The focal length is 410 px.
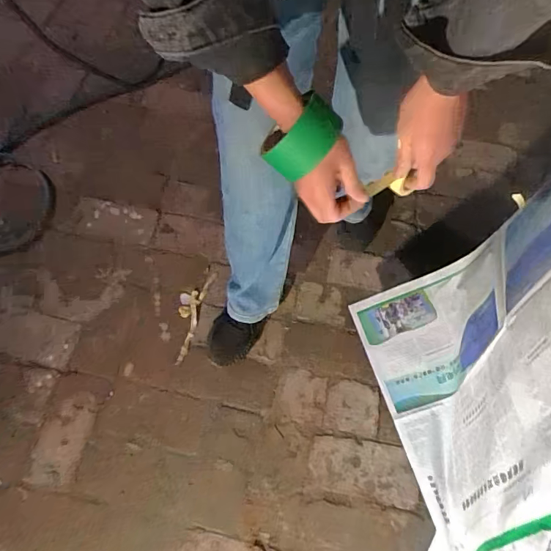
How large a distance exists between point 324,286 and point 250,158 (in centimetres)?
49.4

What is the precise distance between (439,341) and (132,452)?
677mm

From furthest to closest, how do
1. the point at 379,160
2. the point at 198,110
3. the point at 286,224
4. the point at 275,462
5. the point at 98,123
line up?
1. the point at 198,110
2. the point at 98,123
3. the point at 275,462
4. the point at 286,224
5. the point at 379,160

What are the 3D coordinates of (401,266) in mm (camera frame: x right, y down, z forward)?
(326, -24, 1062)

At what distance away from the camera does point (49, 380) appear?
0.871m

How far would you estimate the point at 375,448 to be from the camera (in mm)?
876

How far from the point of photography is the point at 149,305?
99.1 centimetres

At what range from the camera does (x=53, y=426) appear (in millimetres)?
833

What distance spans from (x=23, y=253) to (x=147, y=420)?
53.8 cm

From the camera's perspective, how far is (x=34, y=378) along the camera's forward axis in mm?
860

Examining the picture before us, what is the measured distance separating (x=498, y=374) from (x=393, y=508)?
37.6 centimetres

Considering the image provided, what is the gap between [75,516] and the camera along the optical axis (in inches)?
30.44

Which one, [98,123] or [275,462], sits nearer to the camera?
[275,462]

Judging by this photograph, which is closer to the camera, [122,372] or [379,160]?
[379,160]

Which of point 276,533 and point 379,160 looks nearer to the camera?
point 379,160

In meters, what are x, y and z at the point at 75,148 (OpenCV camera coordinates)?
(-0.560, -0.356, 1.152)

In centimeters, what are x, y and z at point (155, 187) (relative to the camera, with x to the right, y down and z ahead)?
(-35.1, -25.7, 120.6)

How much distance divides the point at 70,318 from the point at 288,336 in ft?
1.661

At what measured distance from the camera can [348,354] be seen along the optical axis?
0.959 m

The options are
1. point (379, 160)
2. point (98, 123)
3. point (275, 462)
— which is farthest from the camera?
point (98, 123)

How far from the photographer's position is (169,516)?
80.4cm

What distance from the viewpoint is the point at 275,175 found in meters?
0.646

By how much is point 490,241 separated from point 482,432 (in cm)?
37.8
